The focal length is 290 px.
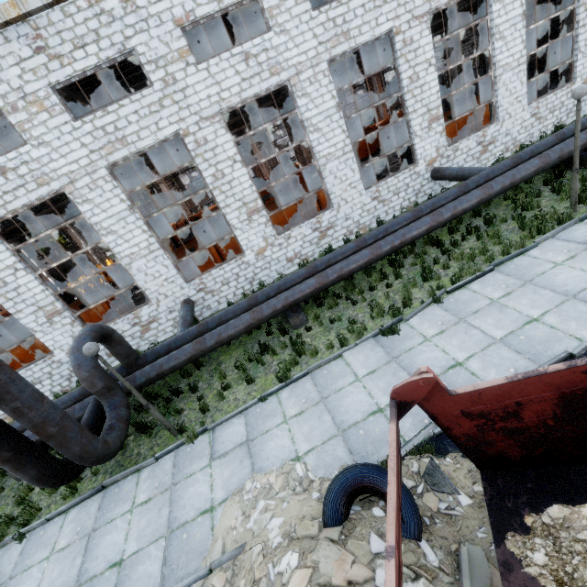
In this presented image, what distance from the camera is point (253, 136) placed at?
27.6 m

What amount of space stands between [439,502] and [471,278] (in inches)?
233

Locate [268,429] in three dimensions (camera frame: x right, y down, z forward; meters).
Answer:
(-0.60, 3.25, 7.00)

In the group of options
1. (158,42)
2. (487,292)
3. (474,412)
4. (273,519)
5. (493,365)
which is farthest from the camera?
(158,42)

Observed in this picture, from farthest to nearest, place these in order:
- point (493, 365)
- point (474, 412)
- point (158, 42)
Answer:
point (158, 42) → point (493, 365) → point (474, 412)

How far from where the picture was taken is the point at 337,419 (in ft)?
21.2

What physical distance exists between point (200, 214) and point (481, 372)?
24.0 meters

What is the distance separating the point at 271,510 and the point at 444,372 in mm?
4386

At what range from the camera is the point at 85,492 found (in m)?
7.69

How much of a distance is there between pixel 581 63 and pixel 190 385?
2231cm

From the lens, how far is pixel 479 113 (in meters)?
16.6

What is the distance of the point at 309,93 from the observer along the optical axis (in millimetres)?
11258

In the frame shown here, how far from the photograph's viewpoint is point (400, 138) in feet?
58.0

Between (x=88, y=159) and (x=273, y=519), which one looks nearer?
(x=273, y=519)

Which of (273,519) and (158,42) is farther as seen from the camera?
(158,42)

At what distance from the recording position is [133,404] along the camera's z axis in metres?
10.2

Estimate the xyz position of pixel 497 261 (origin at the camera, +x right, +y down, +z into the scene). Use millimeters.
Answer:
(5823, -903, 8375)

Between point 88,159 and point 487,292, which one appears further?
point 88,159

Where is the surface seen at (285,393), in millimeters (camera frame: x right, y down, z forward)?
(-205, 2622, 7734)

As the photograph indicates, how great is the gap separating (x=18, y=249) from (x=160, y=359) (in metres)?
25.5

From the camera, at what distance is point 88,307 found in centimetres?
1212

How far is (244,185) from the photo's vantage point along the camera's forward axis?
11.9 meters

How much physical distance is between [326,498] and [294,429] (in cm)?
224
